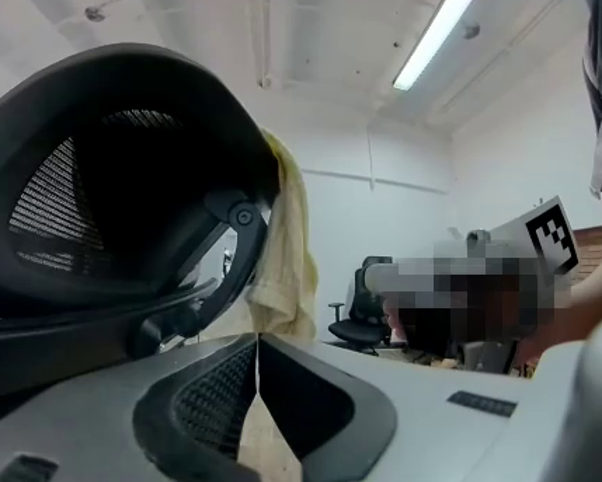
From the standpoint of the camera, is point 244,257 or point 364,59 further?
point 364,59

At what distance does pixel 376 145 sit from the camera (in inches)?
107.88

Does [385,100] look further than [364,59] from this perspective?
Yes

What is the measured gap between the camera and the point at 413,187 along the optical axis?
279.5cm

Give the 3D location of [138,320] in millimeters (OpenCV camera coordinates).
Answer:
(-114, 60, 120)

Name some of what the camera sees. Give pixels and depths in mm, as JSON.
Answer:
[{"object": "cloth", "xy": [291, 238], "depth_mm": 156}]

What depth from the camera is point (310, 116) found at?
2612 millimetres

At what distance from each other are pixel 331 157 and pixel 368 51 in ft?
4.59

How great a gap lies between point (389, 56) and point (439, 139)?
1.55 m

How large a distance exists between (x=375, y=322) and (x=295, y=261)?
2.25 meters

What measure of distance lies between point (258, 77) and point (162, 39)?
1390 millimetres

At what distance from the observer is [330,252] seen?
2545 mm

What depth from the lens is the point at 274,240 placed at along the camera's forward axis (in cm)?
15.6

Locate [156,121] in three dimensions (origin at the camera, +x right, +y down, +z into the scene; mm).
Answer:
(-75, -66, 87)

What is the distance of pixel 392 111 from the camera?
2.84m

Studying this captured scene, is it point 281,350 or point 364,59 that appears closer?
point 281,350

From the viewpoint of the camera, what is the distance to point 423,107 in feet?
9.09

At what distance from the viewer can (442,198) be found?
2.88m
